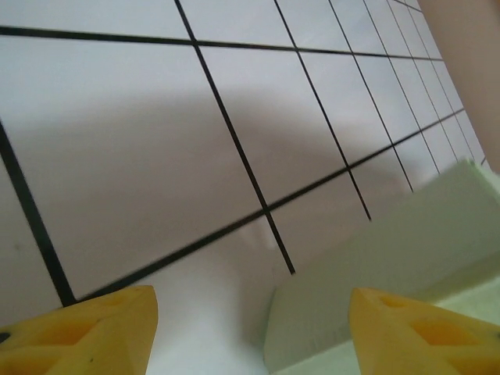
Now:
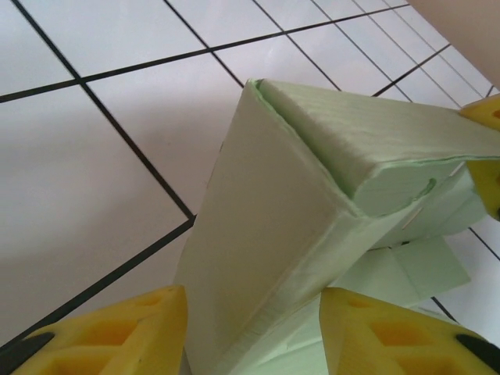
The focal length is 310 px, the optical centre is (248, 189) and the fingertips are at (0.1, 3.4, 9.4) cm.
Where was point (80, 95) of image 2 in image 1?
[196, 65]
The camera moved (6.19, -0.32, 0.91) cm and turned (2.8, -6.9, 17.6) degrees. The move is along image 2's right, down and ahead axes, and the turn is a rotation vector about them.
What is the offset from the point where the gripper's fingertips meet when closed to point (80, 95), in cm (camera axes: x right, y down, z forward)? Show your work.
Match in image 1: (196, 65)
Lens distortion: small
Without the rotation = (196, 65) rotated by (-2.8, 6.9, -17.6) degrees = (202, 99)
Disparity in x = 202 - 80 = 122 px
Pixels from centre = 202 - 248 = -46 px
Depth = (focal length * move right - pixels from centre * move ahead) / disparity = (310 * 6.19 - (-46) * 0.91) / 122 = (1918.9 - (-41.86)) / 122 = 1960.76 / 122 = 16.1 cm
Right of the camera = (x - centre x) * depth / focal length = (80 - 248) * 16.1 / 310 = -8.7 cm
Down from the camera = (y - centre y) * depth / focal length = (95 - 189) * 16.1 / 310 = -4.9 cm
From the fingertips = (right, down, depth) - fingertips = (-8.7, -4.9, 16.1) - (0.1, 3.4, 9.4) = (-8.8, -8.3, 6.7) cm
If I closed now, would that point be between the fingertips? no
